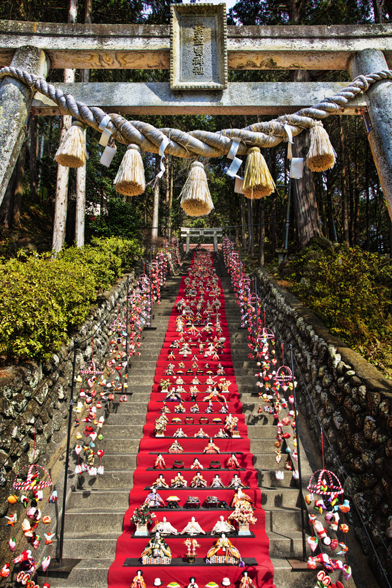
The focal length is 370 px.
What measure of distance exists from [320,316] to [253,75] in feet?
32.2

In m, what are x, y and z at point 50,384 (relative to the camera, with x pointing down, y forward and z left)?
(1.21, 5.01, 1.94)

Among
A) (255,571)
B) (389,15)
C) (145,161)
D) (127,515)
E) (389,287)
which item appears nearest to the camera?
(255,571)

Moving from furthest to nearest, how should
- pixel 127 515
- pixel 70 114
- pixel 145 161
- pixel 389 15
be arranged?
pixel 145 161 → pixel 389 15 → pixel 127 515 → pixel 70 114

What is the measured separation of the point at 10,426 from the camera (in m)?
4.04

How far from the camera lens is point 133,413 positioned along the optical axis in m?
5.87

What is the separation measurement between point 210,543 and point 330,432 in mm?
2026

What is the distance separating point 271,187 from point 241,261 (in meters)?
10.9

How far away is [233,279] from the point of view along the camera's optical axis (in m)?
12.0

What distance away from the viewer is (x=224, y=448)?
5.18m

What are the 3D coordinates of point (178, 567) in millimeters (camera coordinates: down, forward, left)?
(2635, 3615, 165)

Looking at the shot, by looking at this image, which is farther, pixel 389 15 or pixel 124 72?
pixel 124 72

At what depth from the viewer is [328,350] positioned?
17.3 feet

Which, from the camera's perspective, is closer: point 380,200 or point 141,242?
point 141,242

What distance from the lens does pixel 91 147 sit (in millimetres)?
17359

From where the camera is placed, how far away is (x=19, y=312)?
14.4 feet

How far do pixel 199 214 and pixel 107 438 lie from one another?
154 inches

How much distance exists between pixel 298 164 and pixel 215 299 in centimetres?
722

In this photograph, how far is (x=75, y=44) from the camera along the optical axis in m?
2.94

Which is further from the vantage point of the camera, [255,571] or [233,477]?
[233,477]

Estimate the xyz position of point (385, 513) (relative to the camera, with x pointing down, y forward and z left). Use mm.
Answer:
(2127, 3629, -1834)

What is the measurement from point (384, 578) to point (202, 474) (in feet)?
6.93

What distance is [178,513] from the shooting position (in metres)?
4.15
